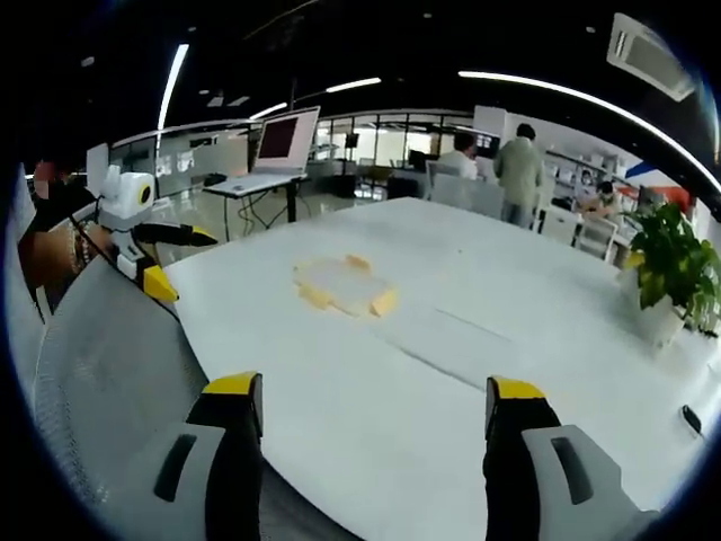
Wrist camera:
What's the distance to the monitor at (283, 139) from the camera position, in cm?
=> Looks like 74.4 centimetres.
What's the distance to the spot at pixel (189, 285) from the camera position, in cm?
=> Looks like 37.9 centimetres.
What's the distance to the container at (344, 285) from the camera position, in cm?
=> Looks like 41.4 centimetres.
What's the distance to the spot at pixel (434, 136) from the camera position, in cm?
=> Looks like 431.4 centimetres.
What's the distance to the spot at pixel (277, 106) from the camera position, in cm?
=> Looks like 393.9 centimetres.
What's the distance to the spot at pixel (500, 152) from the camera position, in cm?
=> Looks like 209.6 centimetres.
